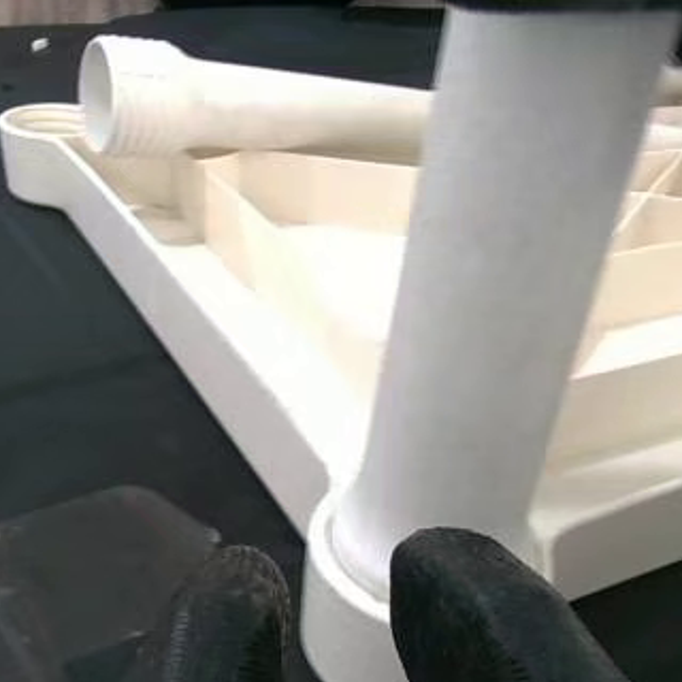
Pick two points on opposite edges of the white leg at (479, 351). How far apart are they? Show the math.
Real size ≈ 3.2 cm
Edges: (392, 327), (568, 377)
Apparent size = √((568 − 392)² + (377 − 327)²) = 183 px
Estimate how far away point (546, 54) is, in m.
0.120
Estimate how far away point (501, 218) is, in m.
0.136
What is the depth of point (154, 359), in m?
0.303
